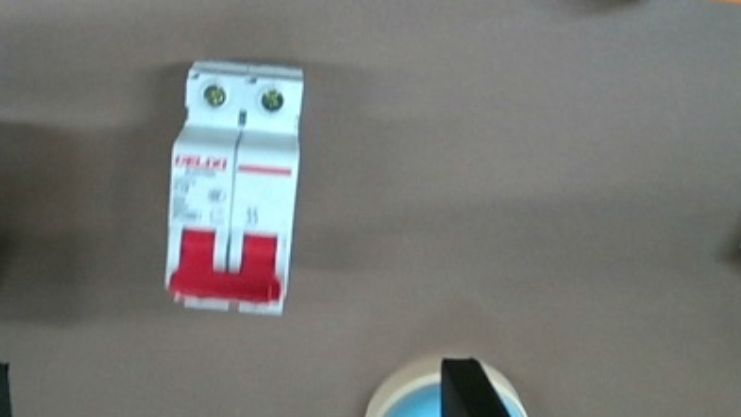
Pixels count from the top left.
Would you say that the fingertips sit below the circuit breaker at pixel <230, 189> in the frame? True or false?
True.
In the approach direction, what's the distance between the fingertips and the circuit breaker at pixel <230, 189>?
Something like 0.047 m.
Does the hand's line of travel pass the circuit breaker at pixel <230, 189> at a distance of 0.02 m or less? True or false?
false
